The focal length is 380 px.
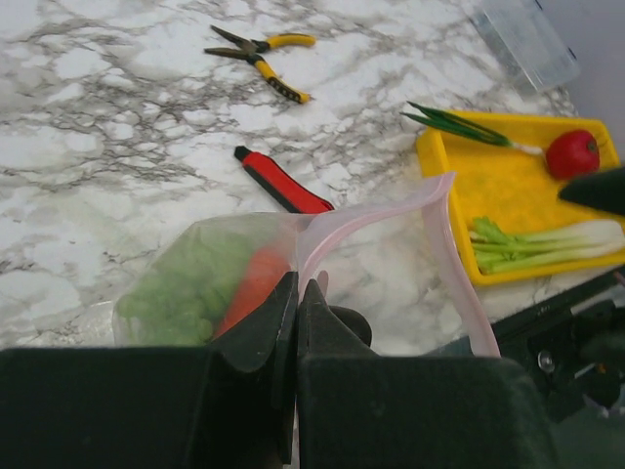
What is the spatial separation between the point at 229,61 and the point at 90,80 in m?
0.171

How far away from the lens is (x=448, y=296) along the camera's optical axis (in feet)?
1.701

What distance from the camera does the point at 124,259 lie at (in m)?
0.399

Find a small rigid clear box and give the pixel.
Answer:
(527, 40)

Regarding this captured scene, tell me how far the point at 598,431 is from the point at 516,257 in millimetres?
266

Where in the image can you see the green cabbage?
(181, 287)

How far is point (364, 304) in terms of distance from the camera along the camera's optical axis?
18.69 inches

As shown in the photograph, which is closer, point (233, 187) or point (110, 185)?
point (110, 185)

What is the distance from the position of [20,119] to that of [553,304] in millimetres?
737

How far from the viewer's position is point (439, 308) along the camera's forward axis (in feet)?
1.673

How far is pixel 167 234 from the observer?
421mm

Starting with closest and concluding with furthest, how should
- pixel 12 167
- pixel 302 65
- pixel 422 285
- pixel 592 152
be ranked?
1. pixel 12 167
2. pixel 422 285
3. pixel 302 65
4. pixel 592 152

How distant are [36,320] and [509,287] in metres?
0.585

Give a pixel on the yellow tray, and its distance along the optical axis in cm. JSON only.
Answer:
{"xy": [518, 187], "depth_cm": 62.3}

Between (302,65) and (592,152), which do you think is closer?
(302,65)

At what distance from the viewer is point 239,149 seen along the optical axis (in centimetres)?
47.3

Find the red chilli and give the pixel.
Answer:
(252, 287)

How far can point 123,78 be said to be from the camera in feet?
1.495

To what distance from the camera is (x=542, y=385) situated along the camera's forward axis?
1.727ft

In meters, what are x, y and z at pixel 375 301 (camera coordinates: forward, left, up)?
(0.481, -0.076, -0.078)

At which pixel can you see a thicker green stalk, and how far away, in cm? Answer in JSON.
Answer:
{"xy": [542, 245], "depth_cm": 57.1}

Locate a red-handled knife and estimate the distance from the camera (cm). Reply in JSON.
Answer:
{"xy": [284, 180], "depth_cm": 46.6}

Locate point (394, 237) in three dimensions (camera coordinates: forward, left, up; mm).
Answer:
(517, -107, 2)
